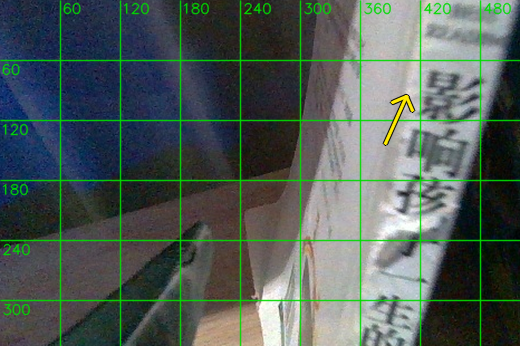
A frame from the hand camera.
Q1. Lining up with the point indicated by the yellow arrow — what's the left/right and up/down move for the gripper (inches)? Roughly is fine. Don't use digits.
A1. Right zero inches / up two inches.

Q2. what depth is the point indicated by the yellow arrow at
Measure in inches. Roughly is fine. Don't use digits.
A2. Two inches.

